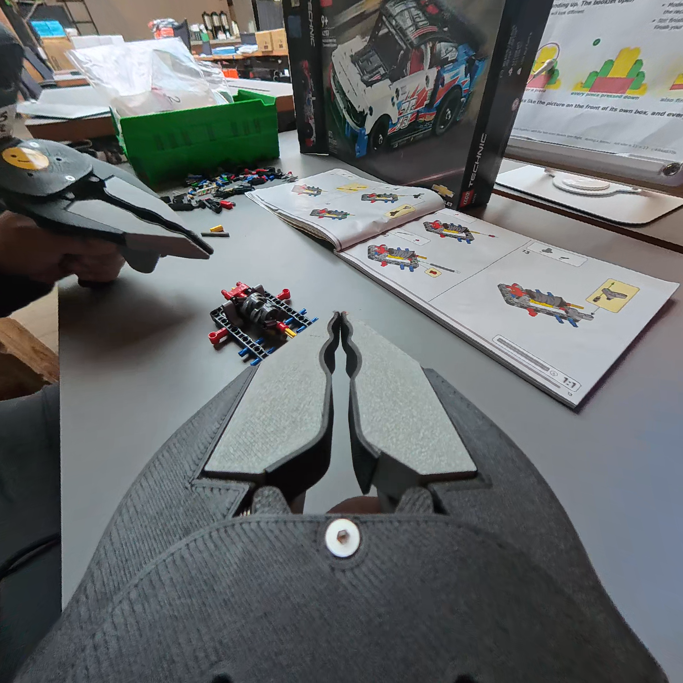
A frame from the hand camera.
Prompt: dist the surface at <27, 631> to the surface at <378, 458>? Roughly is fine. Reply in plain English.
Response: 0.26 m or so.

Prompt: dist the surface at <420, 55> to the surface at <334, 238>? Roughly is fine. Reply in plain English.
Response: 0.26 m or so.

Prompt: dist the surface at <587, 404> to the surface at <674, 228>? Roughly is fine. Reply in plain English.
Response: 0.34 m or so.

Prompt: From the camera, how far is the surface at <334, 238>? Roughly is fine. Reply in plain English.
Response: Looks like 0.33 m.

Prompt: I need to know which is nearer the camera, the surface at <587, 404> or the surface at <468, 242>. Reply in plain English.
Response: Closer: the surface at <587, 404>

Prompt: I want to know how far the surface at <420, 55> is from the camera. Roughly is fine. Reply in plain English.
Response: Somewhere near 0.36 m.

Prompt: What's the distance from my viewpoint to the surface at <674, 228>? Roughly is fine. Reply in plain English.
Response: Close to 0.35 m.

